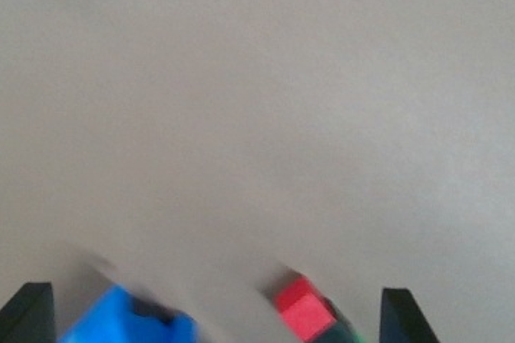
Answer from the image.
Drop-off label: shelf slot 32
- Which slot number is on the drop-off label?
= Slot 32
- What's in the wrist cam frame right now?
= A mostly empty greyish surface with a blurry blue object, a small red block and a bit of something green along the bottom, plus dark gripper tips at the edge.
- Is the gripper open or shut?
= Open
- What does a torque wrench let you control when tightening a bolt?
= How much torque is applied
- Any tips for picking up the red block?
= Line the jaws up with two opposite flat sides and squeeze gently.
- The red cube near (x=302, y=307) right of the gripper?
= yes
